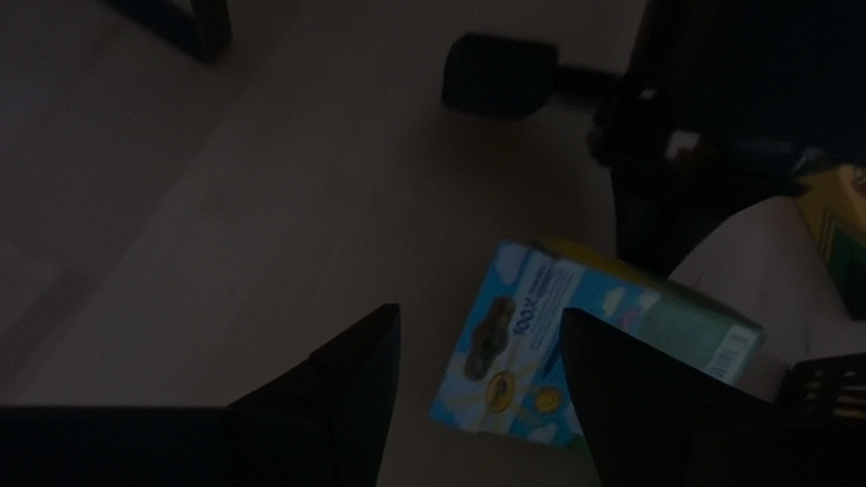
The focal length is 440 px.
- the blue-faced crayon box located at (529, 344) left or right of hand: Right
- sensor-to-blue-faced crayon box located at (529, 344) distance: 163 millimetres
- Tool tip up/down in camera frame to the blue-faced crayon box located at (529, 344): Down
